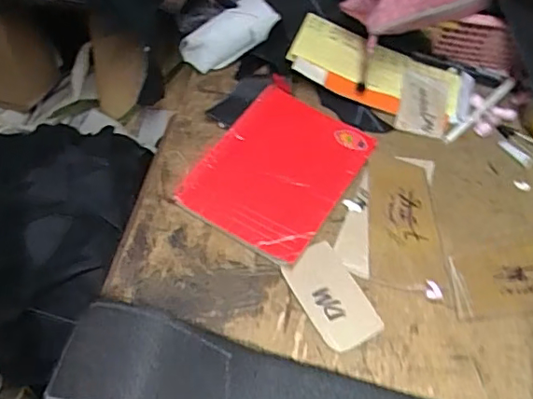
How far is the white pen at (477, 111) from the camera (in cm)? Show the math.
Edge pixels: (445, 142), (514, 79)
Actual span across the line of sight ≈ 11.2 cm
Span in the image = √((514 - 445)² + (142 - 79)²) = 93 px
Focal length ≈ 550 px
Depth = focal length × actual span / span in the image = 550 × 11.2 / 93 = 66.2 cm
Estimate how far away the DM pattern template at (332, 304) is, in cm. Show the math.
Edge pixels: (303, 253), (363, 343)
Actual span across the line of sight ≈ 9.9 cm
Span in the image = √((363 - 303)² + (343 - 253)²) = 108 px
Depth = focal length × actual span / span in the image = 550 × 9.9 / 108 = 50.4 cm
